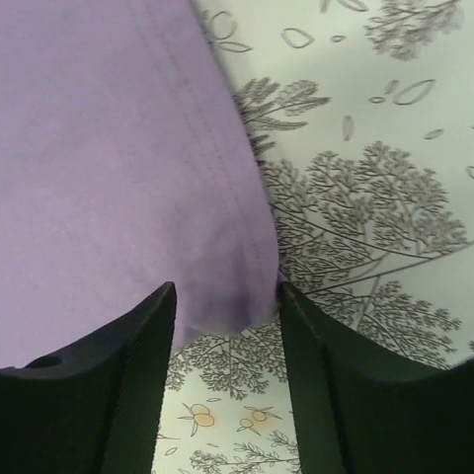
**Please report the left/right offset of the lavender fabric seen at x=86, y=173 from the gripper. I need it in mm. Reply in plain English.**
Roughly 57 mm to the left for the lavender fabric seen at x=86, y=173.

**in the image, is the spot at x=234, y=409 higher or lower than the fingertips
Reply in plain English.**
The spot at x=234, y=409 is lower in the image.

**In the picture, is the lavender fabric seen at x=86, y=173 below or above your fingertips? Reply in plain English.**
In the picture, the lavender fabric seen at x=86, y=173 is above the fingertips.

